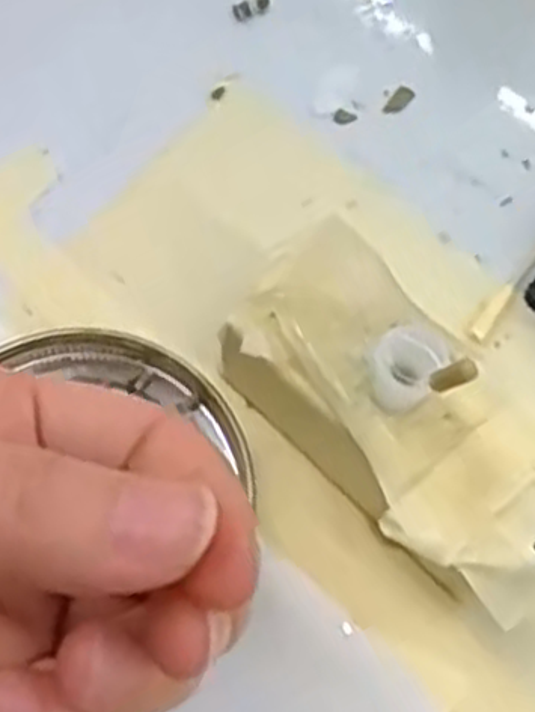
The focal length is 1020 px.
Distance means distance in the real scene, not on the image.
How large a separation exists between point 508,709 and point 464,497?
5.0 centimetres

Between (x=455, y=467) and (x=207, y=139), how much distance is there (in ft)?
0.398

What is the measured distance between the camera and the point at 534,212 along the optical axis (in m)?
0.280

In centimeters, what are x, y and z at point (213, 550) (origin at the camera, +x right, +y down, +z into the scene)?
(-0.8, 2.8, 15.0)

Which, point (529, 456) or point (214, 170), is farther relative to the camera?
point (214, 170)

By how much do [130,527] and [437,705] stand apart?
108 millimetres

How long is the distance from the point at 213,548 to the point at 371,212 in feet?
0.487

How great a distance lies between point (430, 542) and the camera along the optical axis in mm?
206

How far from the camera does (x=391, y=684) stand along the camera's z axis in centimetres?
22.8

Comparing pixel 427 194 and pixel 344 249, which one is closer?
pixel 344 249

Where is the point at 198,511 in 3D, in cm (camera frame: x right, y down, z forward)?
(-1.0, 2.2, 15.1)

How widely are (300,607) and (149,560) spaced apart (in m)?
0.086

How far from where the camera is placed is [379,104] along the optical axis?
0.292 meters

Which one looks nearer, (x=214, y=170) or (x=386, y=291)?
(x=386, y=291)

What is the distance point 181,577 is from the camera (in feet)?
0.494

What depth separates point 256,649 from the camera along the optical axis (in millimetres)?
225

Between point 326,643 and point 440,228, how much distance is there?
0.370 ft

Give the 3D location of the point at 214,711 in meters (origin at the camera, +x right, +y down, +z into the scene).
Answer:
(-0.011, 0.074, 0.222)

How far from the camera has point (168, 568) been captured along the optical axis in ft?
0.491

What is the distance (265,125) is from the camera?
286 millimetres

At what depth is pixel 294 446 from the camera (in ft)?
0.828
